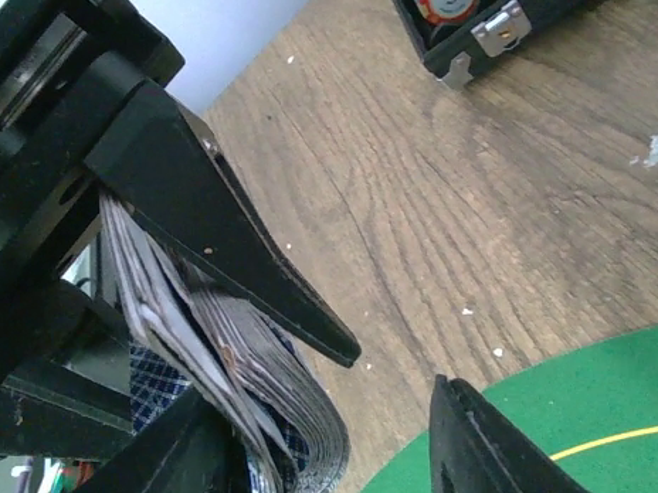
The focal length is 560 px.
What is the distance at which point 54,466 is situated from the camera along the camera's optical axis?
43.7 centimetres

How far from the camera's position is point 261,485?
8.9 cm

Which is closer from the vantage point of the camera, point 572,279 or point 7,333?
point 7,333

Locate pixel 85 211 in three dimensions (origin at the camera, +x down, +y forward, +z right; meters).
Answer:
(-0.009, 0.142, -0.063)

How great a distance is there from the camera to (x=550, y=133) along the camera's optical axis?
28.5 centimetres

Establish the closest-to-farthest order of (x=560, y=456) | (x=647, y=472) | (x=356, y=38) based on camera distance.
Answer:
(x=647, y=472)
(x=560, y=456)
(x=356, y=38)

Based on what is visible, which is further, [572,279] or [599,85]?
[599,85]

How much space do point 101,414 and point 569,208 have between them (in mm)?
225

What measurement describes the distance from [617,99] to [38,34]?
0.261 metres

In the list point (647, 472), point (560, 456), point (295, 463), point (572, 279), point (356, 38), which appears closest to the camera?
point (295, 463)

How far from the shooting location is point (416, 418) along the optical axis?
274 millimetres

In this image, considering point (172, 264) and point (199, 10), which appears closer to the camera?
point (172, 264)

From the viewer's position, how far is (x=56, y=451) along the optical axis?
0.373 feet

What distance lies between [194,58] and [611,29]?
16.59 inches

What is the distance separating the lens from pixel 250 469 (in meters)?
0.091

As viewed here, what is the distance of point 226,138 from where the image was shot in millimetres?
495

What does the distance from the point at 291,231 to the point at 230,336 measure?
0.288 meters

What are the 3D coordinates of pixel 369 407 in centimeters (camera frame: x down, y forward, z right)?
(8.3, 29.3, 2.1)

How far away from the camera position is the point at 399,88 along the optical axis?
0.374m

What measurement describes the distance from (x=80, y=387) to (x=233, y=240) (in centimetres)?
4.7

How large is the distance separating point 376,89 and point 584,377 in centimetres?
23.9

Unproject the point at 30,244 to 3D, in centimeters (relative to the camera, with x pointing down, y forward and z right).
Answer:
(0.0, 10.9, -5.9)

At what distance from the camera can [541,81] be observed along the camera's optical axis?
301mm
